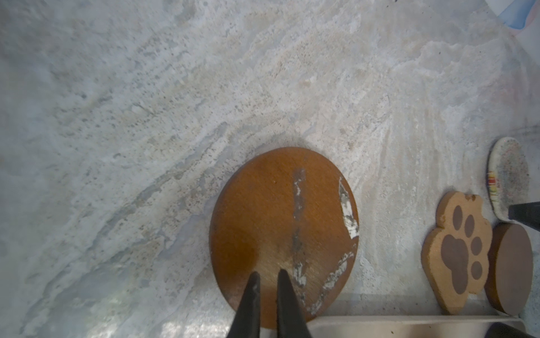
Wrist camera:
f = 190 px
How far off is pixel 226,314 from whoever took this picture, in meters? roughly 0.118 m
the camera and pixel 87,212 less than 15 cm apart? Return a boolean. true
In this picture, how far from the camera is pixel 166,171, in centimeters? roughly 10.7 cm
